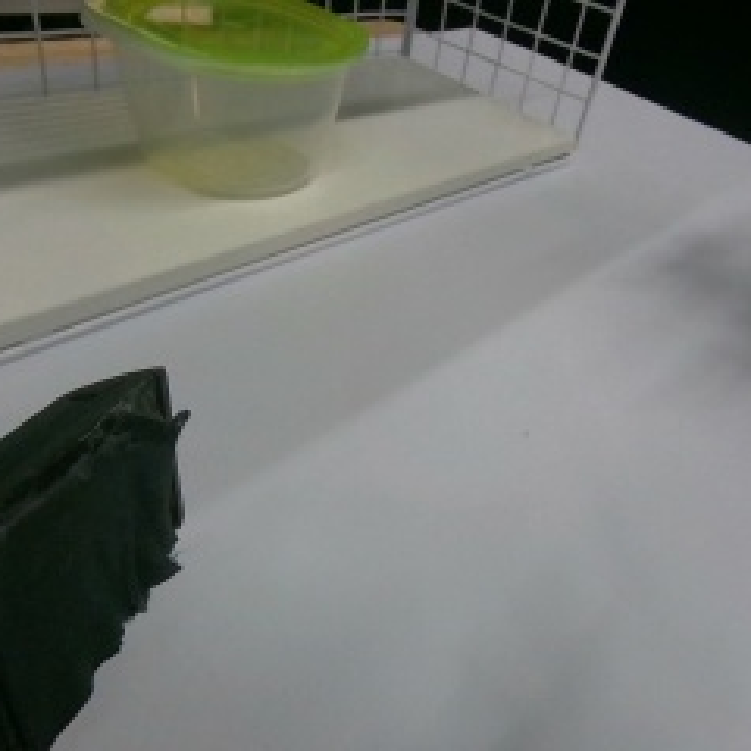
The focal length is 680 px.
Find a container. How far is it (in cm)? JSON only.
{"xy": [236, 67], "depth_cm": 23.8}
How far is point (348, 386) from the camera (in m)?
0.23
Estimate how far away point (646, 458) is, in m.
0.24
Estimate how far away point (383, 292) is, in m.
0.28
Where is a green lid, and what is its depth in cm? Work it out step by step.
Location: (267, 39)
Edge pixels: (117, 37), (367, 37)
Span in the image = 367 − 117 = 250 px
True span ≈ 9.9 cm
Depth = focal length × true span / span in the image = 680 × 9.9 / 250 = 26.9 cm
